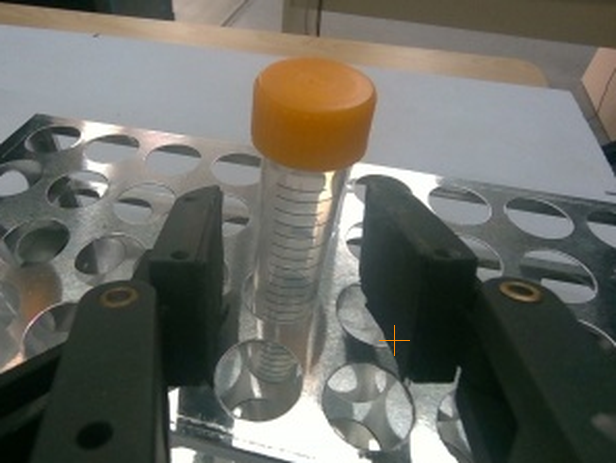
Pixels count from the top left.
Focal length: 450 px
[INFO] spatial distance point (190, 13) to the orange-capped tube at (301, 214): 2522 mm.
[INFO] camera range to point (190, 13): 2258 mm.
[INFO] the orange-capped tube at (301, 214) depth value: 82 mm.
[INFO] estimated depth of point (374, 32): 2120 mm.
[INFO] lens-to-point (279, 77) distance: 72 mm.
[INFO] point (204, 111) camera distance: 312 mm.
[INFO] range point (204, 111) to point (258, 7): 2380 mm.
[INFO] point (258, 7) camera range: 2400 mm.
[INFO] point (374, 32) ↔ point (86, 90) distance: 2032 mm.
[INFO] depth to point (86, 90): 320 mm.
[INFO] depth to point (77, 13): 472 mm.
